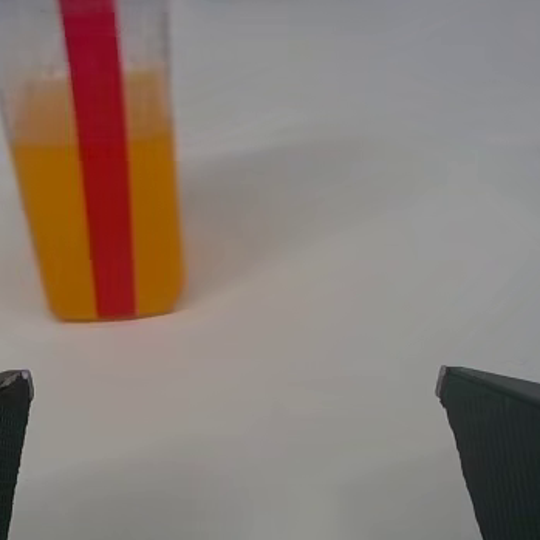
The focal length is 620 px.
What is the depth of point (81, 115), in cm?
15.3
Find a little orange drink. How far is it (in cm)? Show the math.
Location: (87, 105)
Endpoints: (11, 143), (171, 134)
Apparent span = √((171 - 11)² + (143 - 134)²) = 160 px
Actual span ≈ 4.1 cm
Depth = focal length · actual span / apparent span = 620 · 4.1 / 160 = 15.9 cm
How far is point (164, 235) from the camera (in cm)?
17.6
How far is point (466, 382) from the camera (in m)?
0.096
